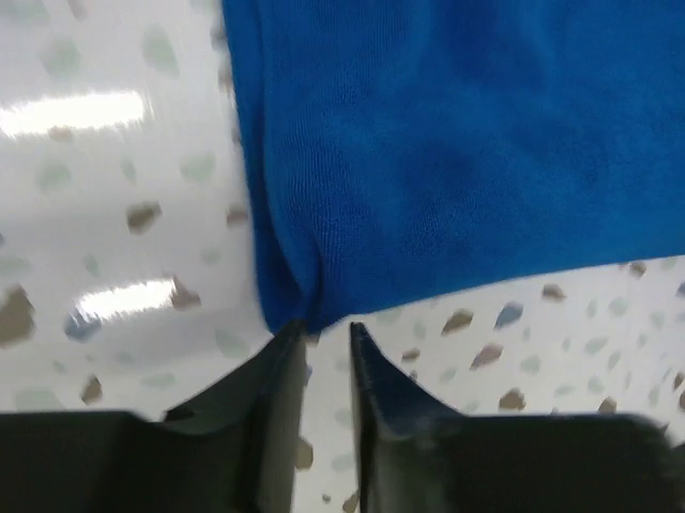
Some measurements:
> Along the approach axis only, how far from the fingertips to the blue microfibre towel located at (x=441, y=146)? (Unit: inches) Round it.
4 inches
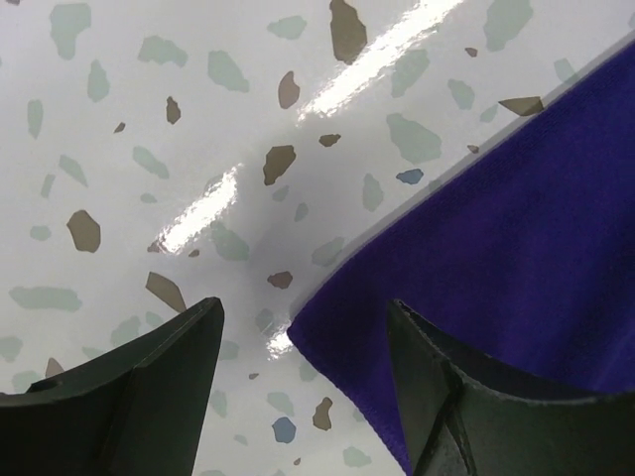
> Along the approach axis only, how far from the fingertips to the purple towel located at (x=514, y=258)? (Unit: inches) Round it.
1 inch
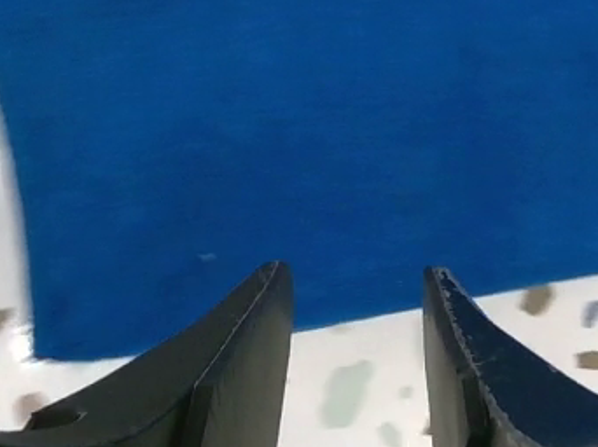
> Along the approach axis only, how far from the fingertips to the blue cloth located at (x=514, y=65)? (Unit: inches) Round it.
4 inches
